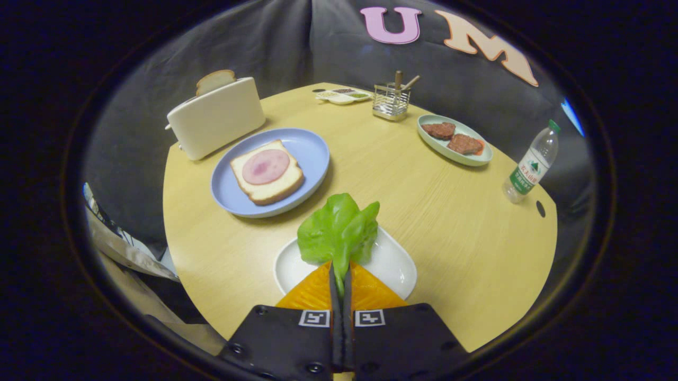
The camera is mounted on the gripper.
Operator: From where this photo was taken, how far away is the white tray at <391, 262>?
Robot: Looks like 18.7 cm.
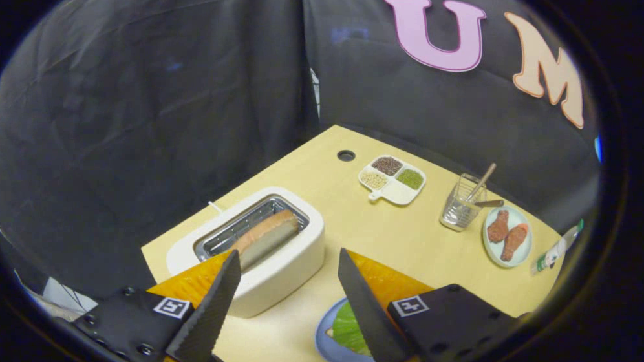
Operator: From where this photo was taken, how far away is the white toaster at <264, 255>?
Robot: Looks like 22.3 cm.
